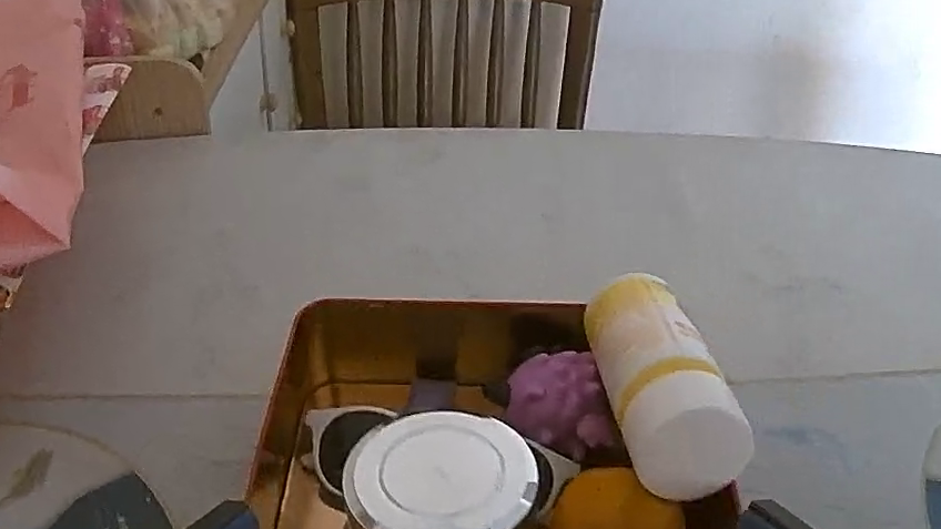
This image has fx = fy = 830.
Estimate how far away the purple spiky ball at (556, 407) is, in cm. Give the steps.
Actual size ≈ 4.9 cm
Edge pixels: (539, 351), (571, 458)
Size in the image = √((571 − 539)² + (458 − 351)²) = 112 px
Depth = focal length × actual size / size in the image = 830 × 4.9 / 112 = 36.3 cm
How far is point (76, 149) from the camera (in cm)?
38.7
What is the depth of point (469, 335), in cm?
39.6
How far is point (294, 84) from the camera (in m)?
1.162
